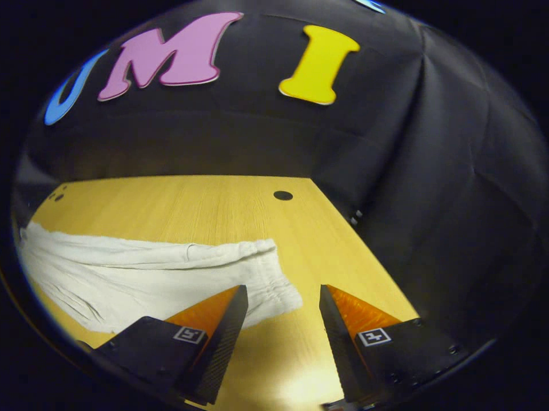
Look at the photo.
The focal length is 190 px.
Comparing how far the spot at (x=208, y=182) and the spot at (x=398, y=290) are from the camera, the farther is the spot at (x=208, y=182).
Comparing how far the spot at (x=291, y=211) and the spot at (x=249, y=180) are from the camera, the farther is the spot at (x=249, y=180).
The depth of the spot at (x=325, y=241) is 364 mm.
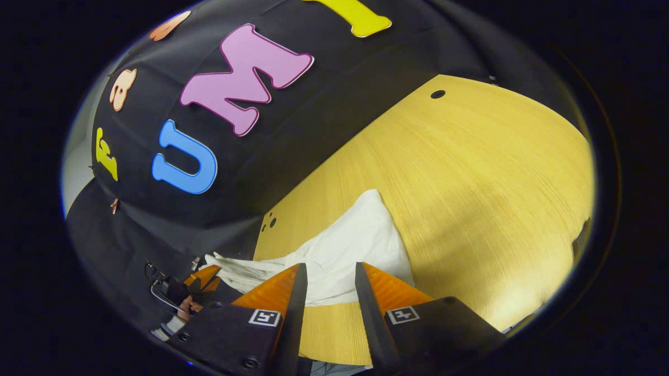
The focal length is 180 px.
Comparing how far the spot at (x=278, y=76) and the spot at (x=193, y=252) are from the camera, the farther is the spot at (x=193, y=252).
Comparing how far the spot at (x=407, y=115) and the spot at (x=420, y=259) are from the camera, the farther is the spot at (x=407, y=115).
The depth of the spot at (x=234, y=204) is 783 mm.
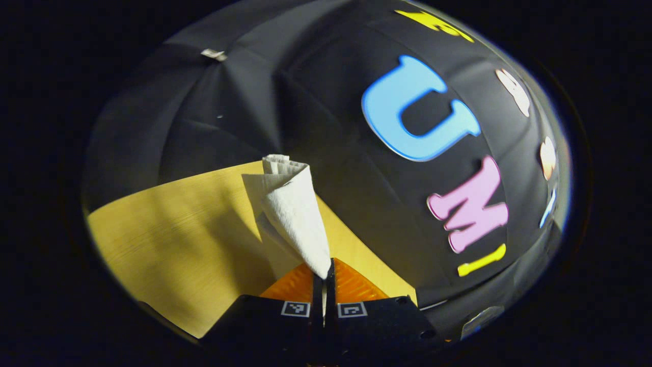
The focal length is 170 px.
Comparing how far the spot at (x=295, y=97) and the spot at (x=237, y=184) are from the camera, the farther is the spot at (x=295, y=97).
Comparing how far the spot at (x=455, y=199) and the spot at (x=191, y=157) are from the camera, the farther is the spot at (x=191, y=157).
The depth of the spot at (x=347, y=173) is 531 mm.
